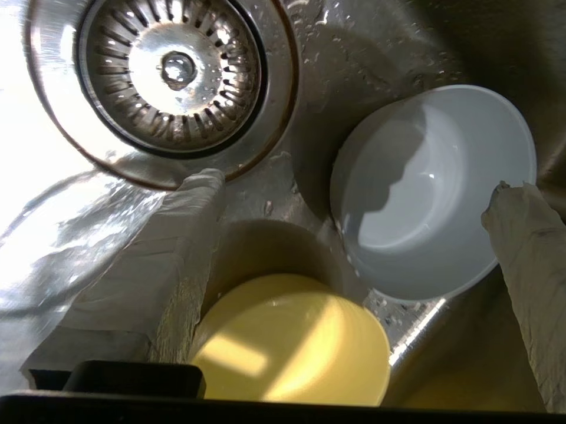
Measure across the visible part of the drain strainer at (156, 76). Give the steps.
Actual size ≈ 8.4 cm
Edges: (82, 76), (261, 76)
Size in pixels = 261 - 82 = 179 px
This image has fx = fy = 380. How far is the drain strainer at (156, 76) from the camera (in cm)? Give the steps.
Depth = focal length · actual size / size in pixels = 380 · 8.4 / 179 = 17.8 cm
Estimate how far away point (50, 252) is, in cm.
18.6
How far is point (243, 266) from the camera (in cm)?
22.5
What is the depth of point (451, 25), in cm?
22.2
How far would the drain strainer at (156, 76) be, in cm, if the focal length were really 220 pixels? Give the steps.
Depth = focal length · actual size / size in pixels = 220 · 8.4 / 179 = 10.3 cm
